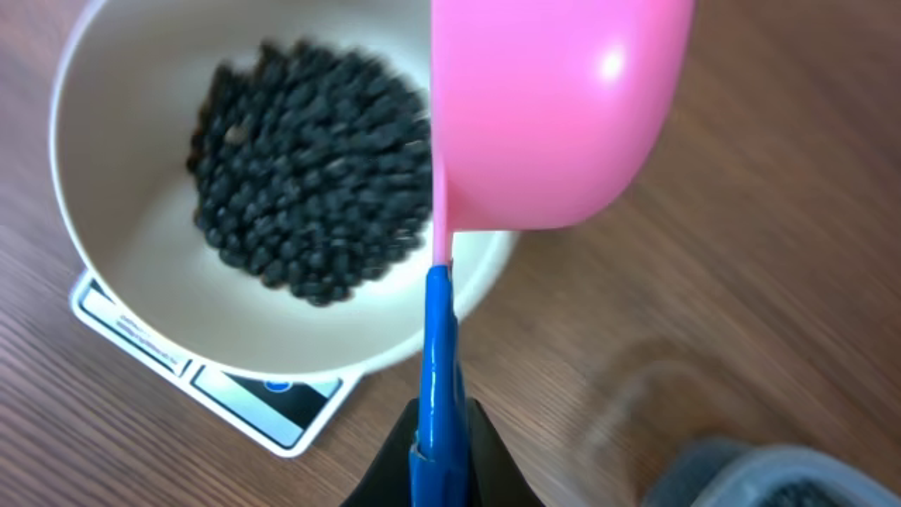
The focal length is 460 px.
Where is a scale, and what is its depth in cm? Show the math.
Position in the image: (279, 410)
Endpoints: (95, 330), (329, 419)
Size in the image = sqrt((329 - 95)^2 + (419 - 330)^2) = 250 px
Real size ≈ 13.7 cm
Distance from the camera = focal length * real size / size in the image = 460 * 13.7 / 250 = 25.2 cm
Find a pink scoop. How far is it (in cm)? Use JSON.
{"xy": [555, 71], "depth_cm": 8.2}
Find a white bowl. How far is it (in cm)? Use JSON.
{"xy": [148, 48], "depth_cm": 17.8}
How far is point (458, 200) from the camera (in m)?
0.095
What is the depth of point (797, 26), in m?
0.278
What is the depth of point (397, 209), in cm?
21.8
